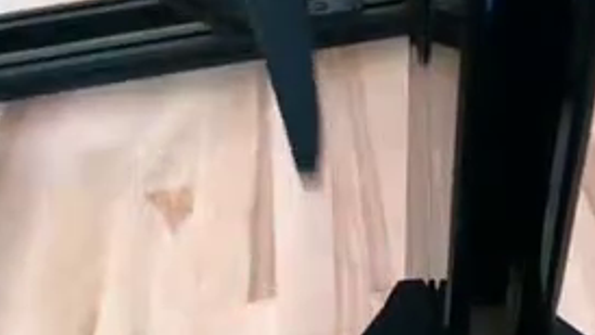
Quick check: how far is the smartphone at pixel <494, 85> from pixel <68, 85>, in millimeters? Roughly 471 millimeters.
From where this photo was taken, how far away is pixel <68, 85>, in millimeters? It's roughly 493 millimeters from the lens.
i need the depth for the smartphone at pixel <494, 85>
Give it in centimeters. Roughly 5.4 centimeters from the viewpoint.
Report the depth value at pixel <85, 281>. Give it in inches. It's about 15.2 inches away.
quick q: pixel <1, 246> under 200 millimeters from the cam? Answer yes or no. No.
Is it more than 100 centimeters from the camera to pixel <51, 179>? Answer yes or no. No.
